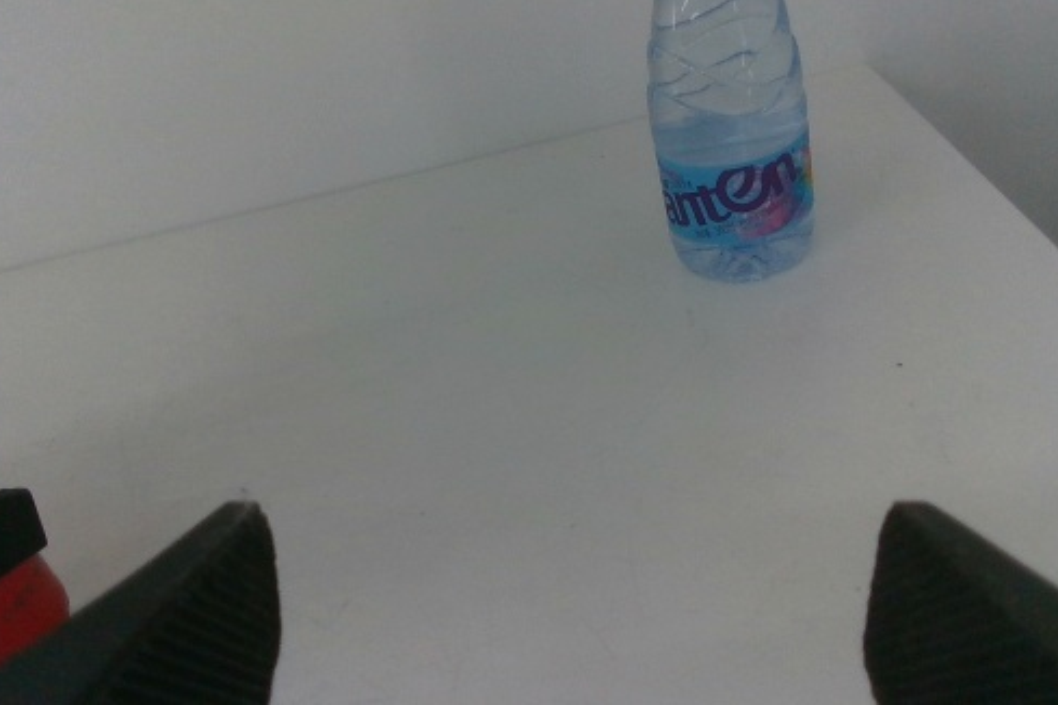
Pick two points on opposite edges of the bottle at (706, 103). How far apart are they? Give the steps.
Real size ~ 6.3 cm
Opposite edges: (650, 108), (804, 96)
Size in the image = sqrt((804 - 650)**2 + (108 - 96)**2) = 154 px
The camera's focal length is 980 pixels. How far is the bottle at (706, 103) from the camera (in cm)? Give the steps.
Depth = focal length * real size / size in the image = 980 * 6.3 / 154 = 40.1 cm
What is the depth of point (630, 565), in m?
0.315
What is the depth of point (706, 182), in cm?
40.9
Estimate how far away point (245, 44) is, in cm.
57.6
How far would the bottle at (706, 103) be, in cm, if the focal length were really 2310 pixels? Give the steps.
Depth = focal length * real size / size in the image = 2310 * 6.3 / 154 = 94.5 cm
